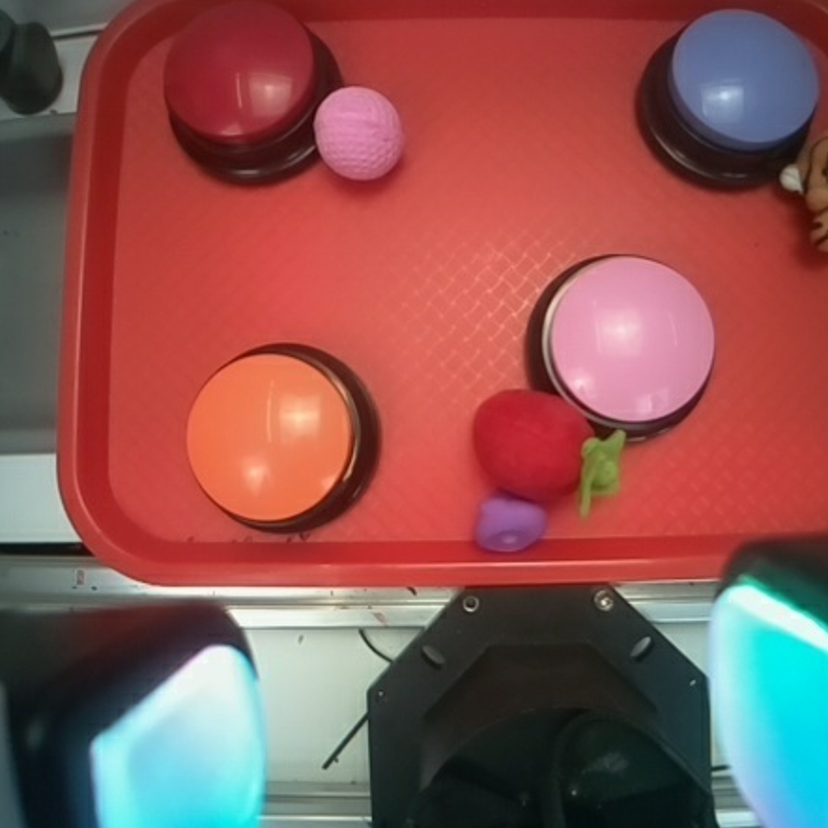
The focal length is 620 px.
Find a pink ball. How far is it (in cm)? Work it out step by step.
Location: (356, 133)
Opposite edges: (358, 86), (358, 180)
Size in pixels = 180 − 86 = 94 px
Real size ≈ 4.0 cm
Depth = focal length × real size / size in pixels = 620 × 4.0 / 94 = 26.4 cm
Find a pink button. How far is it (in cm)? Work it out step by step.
Location: (632, 342)
Opposite edges: (545, 313), (709, 374)
Size in pixels = √((709 − 545)² + (374 − 313)²) = 175 px
Real size ≈ 7.6 cm
Depth = focal length × real size / size in pixels = 620 × 7.6 / 175 = 26.9 cm
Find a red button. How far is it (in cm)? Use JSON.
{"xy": [243, 83], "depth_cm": 26.6}
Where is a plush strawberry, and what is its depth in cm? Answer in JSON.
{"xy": [535, 443], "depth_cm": 25.3}
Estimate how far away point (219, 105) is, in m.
0.266
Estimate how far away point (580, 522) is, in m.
0.287
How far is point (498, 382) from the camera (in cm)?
29.2
